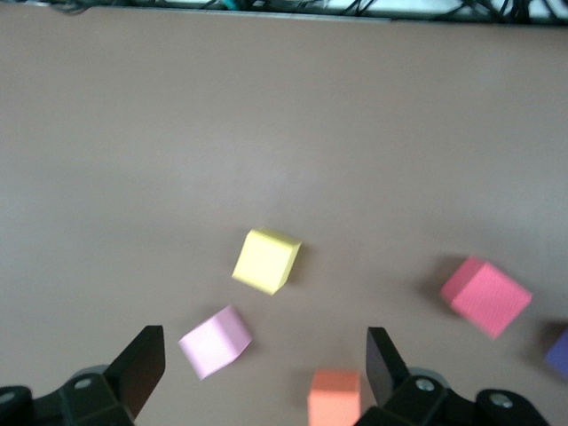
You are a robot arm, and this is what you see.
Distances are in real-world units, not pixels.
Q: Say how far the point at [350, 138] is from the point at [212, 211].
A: About 22.7 cm.
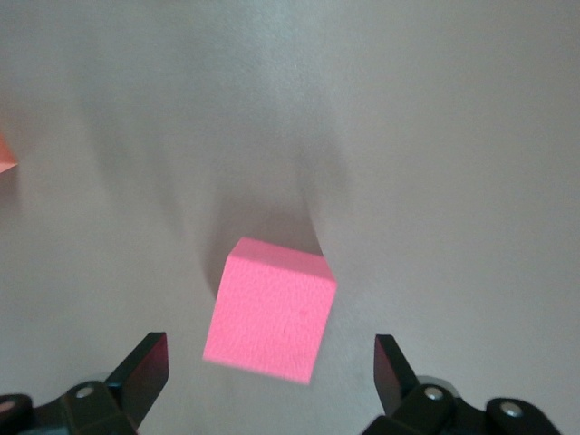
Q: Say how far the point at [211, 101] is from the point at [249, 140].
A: About 3.6 cm.
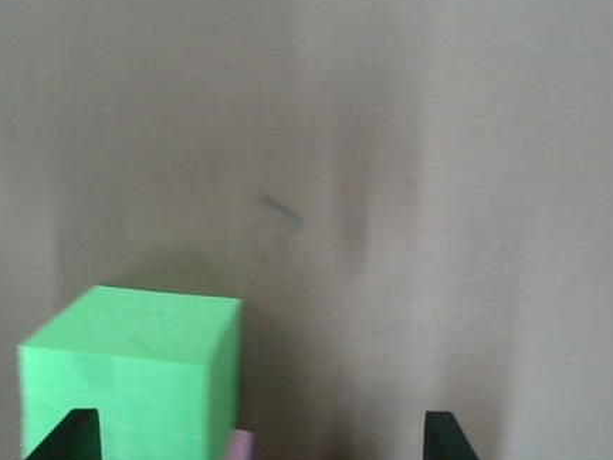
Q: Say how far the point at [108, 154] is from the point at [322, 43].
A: About 9.3 cm.
